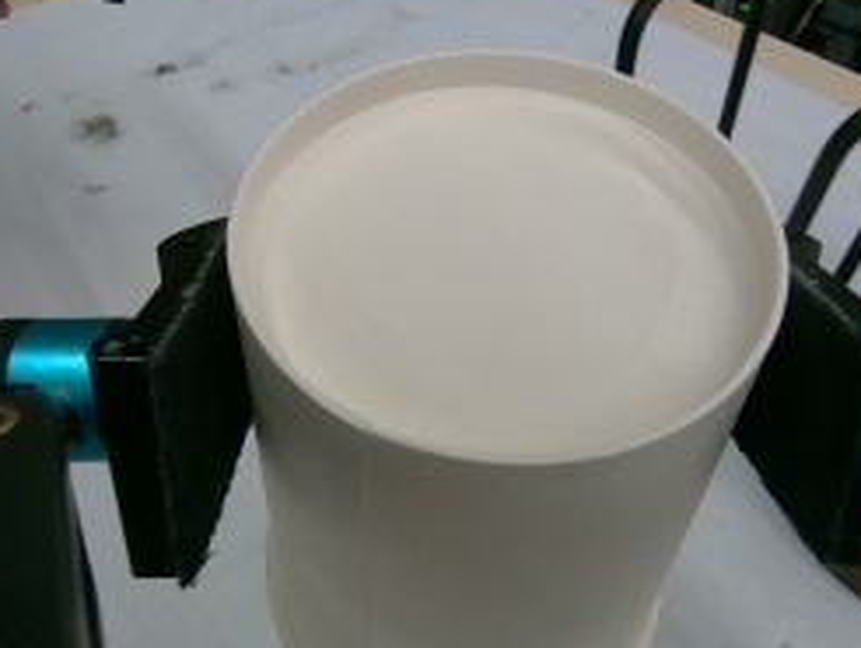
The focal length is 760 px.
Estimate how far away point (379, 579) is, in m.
0.088
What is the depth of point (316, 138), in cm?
10.1
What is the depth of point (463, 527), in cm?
7.7
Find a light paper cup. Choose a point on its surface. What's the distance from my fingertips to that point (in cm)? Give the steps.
Where the fingertips would meet: at (479, 355), depth ≈ 11.2 cm
Light paper cup: at (509, 250), depth ≈ 9.0 cm
Forward = object depth - fingertip depth = 9.0 - 11.2 = -2.2 cm
Right of the fingertips ≈ 0.2 cm
Down from the fingertips ≈ -1.4 cm
Straight-line distance = √(forward² + right² + down²) = √((-2.2)² + 0.2² + (-1.4)²) = 2.6 cm
